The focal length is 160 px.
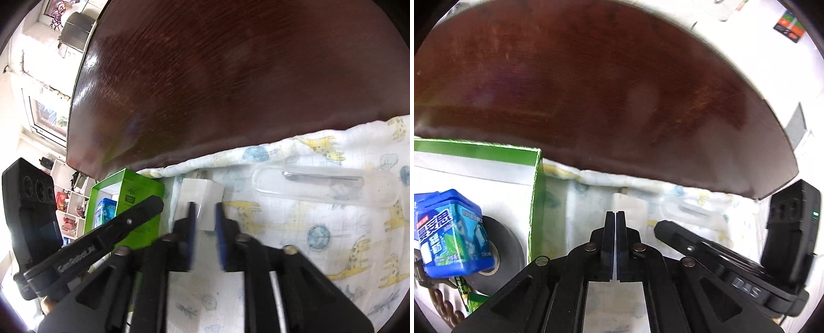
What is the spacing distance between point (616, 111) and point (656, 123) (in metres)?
0.035

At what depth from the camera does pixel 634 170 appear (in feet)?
0.610

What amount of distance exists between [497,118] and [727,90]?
0.604 feet

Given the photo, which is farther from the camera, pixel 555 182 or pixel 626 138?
pixel 555 182

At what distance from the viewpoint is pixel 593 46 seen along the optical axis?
63 millimetres

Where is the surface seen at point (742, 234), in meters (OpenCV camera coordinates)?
(0.273, 0.130, 0.247)

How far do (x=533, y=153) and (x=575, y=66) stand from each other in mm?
72

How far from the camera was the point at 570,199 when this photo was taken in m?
0.164

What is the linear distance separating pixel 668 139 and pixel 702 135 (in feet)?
0.119

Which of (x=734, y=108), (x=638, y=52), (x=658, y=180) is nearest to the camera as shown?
(x=638, y=52)

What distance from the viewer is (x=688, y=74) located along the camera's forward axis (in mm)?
79

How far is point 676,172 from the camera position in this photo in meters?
0.196

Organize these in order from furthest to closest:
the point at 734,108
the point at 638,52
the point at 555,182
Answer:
the point at 555,182 > the point at 734,108 > the point at 638,52

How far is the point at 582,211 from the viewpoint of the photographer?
0.165m

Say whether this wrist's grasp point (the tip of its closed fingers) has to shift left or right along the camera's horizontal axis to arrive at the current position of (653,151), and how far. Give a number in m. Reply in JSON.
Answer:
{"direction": "right", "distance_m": 0.036}

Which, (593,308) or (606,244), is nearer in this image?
(606,244)

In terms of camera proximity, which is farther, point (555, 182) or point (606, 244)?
point (555, 182)

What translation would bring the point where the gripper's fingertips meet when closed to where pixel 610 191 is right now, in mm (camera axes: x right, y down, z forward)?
(-9, -17, 52)

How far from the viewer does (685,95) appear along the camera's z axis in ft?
0.312

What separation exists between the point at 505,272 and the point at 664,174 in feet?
0.713

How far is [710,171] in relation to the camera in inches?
7.77

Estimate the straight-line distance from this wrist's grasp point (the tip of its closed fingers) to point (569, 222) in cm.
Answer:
5.8

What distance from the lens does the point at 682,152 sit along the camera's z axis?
6.26 inches

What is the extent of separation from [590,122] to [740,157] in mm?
196

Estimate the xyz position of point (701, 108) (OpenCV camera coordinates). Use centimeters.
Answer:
(6.6, -5.3, 10.4)

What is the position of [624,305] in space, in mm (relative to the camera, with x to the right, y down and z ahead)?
(7, 145, 132)

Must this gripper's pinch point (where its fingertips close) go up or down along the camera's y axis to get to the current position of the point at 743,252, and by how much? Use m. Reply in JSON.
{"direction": "down", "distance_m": 0.132}
